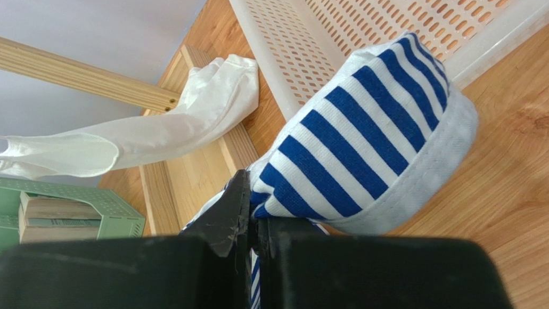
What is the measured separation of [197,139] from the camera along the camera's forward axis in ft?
1.526

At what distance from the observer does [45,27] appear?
63.6cm

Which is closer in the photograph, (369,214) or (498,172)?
(369,214)

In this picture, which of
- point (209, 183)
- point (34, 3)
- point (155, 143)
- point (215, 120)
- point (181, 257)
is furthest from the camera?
point (34, 3)

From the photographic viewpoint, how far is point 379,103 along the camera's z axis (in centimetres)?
9.3

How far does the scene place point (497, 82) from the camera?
0.947 ft

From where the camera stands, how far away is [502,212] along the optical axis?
0.891ft

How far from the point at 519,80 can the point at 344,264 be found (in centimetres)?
31.6

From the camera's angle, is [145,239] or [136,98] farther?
[136,98]

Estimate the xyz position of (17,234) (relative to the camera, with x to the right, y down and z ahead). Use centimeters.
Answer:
(-58.9, 18.2, 75.7)

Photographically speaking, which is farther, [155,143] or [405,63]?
[155,143]

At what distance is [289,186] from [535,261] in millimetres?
251

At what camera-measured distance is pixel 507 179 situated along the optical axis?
10.74 inches

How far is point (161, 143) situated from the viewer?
425mm

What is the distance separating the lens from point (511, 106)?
10.97 inches

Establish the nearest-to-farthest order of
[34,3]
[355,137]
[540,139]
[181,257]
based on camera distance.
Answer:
[181,257]
[355,137]
[540,139]
[34,3]

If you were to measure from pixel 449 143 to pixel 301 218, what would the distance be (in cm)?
4.6

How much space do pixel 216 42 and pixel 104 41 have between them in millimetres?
259

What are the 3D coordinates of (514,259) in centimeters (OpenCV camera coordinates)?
(17.7, 7.7, 26.2)

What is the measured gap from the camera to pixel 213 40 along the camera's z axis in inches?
25.53

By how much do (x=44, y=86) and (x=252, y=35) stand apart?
60.3 centimetres

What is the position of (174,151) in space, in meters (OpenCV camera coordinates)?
(-0.131, -0.005, 0.443)

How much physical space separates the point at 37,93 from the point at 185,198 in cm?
44.6
